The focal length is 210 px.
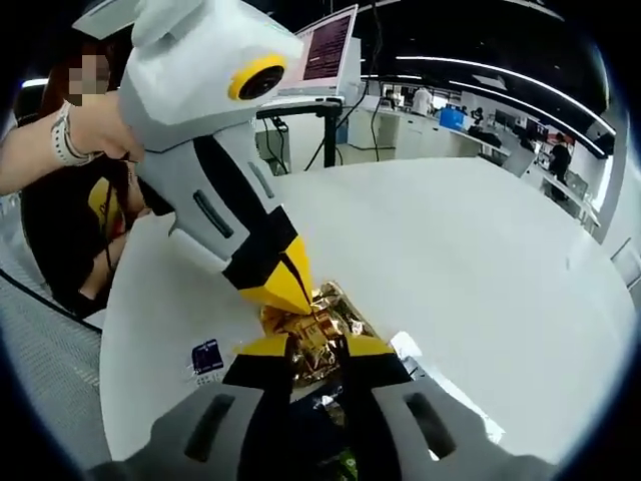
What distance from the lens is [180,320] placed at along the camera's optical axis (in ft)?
0.416

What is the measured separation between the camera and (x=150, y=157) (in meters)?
0.062

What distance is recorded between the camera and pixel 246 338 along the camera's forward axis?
12.2 cm

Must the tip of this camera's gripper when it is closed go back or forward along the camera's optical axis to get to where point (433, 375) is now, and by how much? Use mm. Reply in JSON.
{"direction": "back", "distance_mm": 31}

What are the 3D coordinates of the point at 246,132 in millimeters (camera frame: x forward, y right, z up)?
(117, -45, 69)

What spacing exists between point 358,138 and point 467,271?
336.4 centimetres

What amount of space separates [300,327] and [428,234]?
0.560 ft

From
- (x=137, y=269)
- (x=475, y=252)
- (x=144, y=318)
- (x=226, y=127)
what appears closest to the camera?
(x=226, y=127)

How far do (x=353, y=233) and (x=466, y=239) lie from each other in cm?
14.2

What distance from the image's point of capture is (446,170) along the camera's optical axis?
425 mm

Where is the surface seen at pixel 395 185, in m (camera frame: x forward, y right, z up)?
(0.318, 0.125, 0.089)

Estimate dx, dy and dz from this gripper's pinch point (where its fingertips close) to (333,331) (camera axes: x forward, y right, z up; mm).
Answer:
(0, -1, -3)

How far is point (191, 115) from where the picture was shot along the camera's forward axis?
5.8 cm

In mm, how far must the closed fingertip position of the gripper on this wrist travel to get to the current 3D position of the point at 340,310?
16

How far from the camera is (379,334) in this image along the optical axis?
12.6 cm

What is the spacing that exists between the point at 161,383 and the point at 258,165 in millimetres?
158

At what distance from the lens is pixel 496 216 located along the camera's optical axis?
26.0 cm

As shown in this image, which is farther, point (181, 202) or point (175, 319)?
point (175, 319)

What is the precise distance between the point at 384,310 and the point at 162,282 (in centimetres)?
19.0

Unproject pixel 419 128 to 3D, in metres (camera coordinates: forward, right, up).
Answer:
(2.069, 1.216, 1.347)

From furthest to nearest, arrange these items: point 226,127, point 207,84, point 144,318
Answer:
point 144,318
point 226,127
point 207,84

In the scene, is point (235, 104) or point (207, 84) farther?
point (235, 104)

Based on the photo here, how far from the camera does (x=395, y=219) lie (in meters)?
0.236

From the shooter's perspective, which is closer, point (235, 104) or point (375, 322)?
point (235, 104)

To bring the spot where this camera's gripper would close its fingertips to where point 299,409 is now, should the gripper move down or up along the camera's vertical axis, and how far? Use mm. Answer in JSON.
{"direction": "down", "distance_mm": 35}

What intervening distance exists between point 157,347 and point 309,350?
11.1cm

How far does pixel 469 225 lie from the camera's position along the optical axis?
233 millimetres
